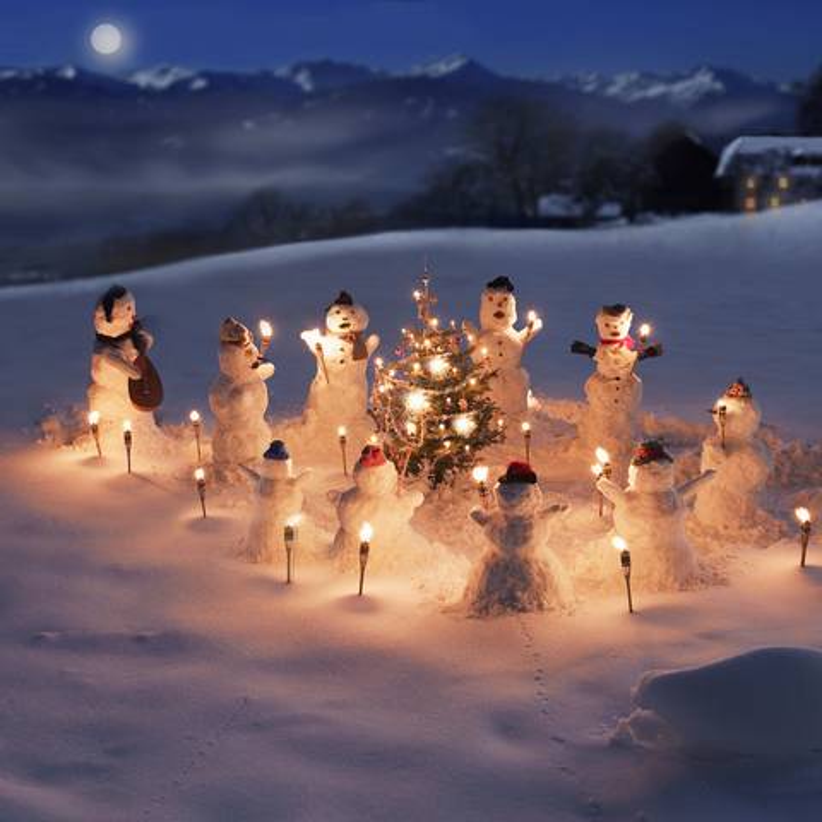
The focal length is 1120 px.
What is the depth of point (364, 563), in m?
5.982
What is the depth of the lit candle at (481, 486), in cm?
681.2
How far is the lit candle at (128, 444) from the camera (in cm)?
817.2
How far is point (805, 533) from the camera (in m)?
6.277
